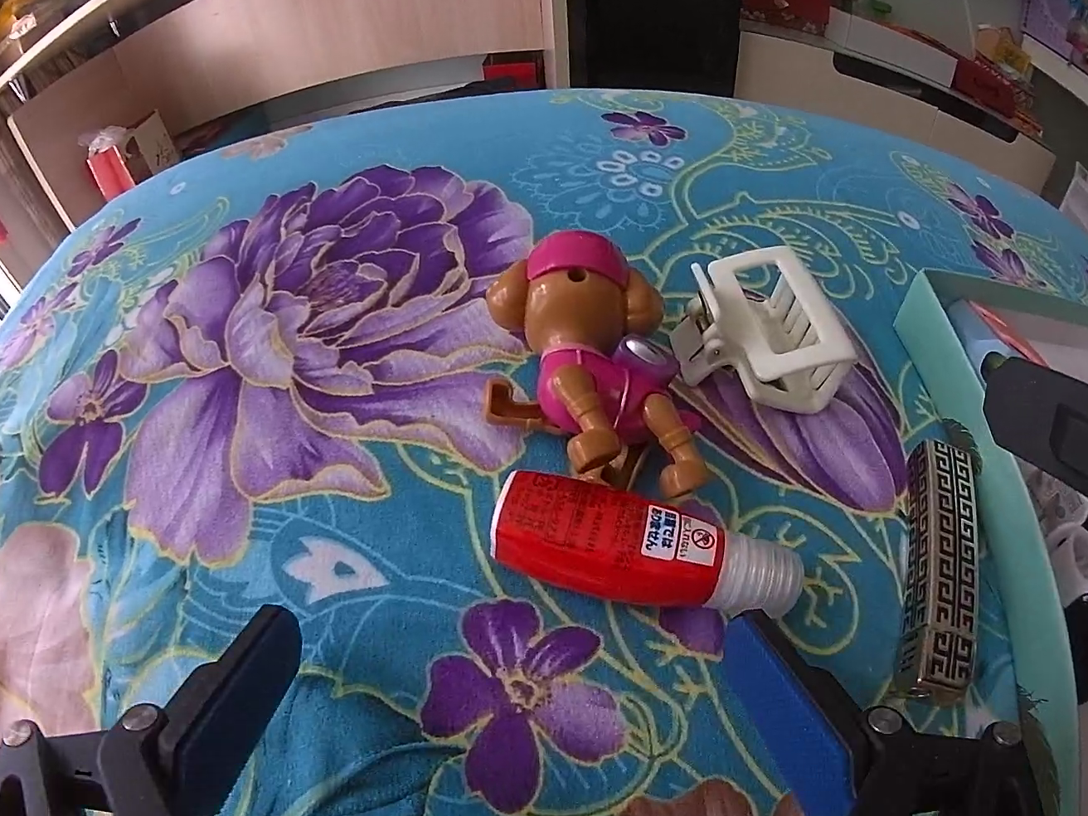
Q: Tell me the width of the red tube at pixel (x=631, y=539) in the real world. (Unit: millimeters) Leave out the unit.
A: 23
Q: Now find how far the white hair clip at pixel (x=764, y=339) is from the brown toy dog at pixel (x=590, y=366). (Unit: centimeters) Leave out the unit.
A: 5.5
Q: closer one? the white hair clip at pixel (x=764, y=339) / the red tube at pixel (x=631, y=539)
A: red tube
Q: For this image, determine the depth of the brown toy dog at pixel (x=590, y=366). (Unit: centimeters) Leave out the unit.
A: 12.6
